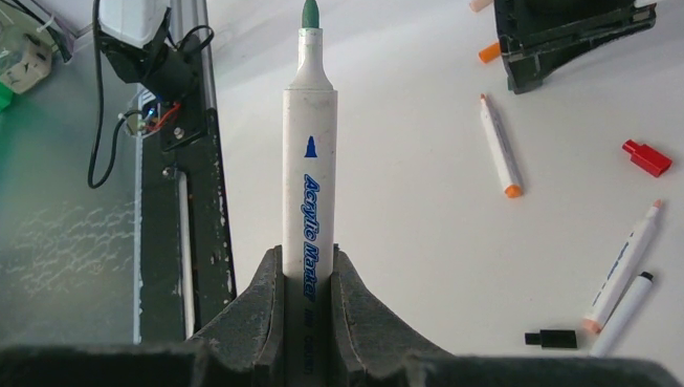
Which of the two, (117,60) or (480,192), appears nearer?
(480,192)

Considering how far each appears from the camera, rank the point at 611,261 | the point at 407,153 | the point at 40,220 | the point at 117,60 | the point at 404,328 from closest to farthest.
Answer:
1. the point at 404,328
2. the point at 611,261
3. the point at 407,153
4. the point at 117,60
5. the point at 40,220

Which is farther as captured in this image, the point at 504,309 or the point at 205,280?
the point at 205,280

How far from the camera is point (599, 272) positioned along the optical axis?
0.342 metres

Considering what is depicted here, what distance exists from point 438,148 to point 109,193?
1.435 ft

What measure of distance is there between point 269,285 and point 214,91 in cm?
54.9

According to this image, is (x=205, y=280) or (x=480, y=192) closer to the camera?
(x=480, y=192)

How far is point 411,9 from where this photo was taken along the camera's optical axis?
53.5 centimetres

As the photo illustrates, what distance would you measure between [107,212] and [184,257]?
0.166 m

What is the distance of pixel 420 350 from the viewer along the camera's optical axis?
7.6 cm

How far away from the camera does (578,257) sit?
352 mm

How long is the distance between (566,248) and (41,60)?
0.892 m

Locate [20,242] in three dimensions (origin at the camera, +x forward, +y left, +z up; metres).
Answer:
(0.626, 0.471, -0.072)

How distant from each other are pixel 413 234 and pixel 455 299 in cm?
6.9

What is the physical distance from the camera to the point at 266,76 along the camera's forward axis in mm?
582

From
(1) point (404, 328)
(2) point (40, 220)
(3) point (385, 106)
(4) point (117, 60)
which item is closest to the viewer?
(1) point (404, 328)

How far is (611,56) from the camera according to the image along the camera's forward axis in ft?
1.366

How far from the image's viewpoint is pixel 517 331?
0.344 metres

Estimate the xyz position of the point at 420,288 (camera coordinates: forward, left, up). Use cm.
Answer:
(38.6, -6.6, -8.1)

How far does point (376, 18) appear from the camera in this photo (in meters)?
0.551

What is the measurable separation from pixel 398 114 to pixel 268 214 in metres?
0.172

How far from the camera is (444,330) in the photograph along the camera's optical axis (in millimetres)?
363

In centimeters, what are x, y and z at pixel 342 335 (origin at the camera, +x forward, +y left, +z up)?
(8.4, 0.0, -2.7)
